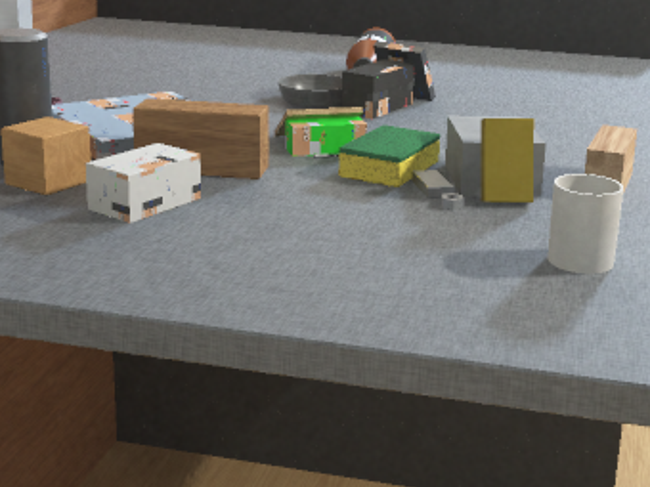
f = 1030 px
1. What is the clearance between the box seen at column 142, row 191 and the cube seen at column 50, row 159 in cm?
5.7 cm.
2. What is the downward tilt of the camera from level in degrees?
22 degrees.
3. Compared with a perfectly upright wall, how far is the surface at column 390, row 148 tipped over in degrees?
88 degrees.
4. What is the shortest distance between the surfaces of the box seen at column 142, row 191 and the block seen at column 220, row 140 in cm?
4.1 cm.
